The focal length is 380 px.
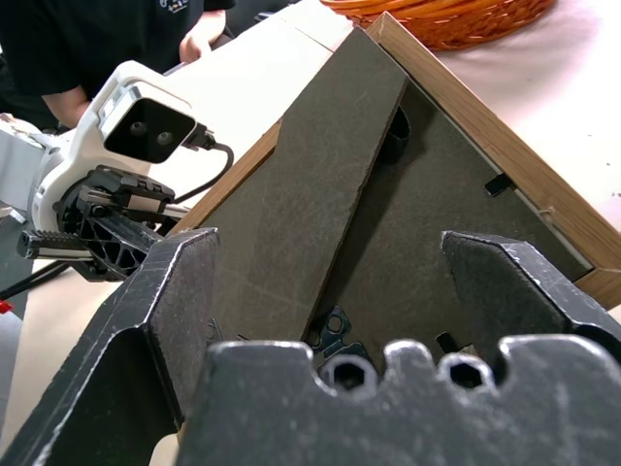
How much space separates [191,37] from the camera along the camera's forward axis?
0.85 m

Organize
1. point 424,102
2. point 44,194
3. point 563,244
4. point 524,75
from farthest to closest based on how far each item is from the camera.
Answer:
point 524,75
point 44,194
point 424,102
point 563,244

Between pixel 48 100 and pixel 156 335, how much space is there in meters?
0.97

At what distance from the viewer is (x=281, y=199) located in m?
0.17

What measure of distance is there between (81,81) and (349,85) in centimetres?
88.4

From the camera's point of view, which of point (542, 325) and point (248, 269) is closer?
point (542, 325)

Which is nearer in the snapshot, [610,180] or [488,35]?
[610,180]

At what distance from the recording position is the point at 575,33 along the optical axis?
12.30 inches

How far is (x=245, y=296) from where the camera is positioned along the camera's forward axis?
174mm

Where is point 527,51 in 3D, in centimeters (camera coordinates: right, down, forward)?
(18.7, -15.2, 31.9)

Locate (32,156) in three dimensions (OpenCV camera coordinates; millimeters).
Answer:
(-160, -44, 222)

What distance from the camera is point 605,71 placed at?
0.28 m

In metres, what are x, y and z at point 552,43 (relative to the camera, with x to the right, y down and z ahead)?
(0.206, -0.158, 0.315)

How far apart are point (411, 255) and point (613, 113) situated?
0.21m

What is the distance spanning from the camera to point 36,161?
222 millimetres

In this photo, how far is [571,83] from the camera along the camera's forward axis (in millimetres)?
279

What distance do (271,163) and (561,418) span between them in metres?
0.15

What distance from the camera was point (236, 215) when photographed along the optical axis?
0.604 feet

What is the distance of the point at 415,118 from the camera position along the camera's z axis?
0.474ft

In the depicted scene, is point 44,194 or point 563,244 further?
point 44,194

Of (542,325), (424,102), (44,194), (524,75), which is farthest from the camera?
(524,75)

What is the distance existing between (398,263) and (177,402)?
99 millimetres

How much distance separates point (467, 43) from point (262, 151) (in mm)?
263
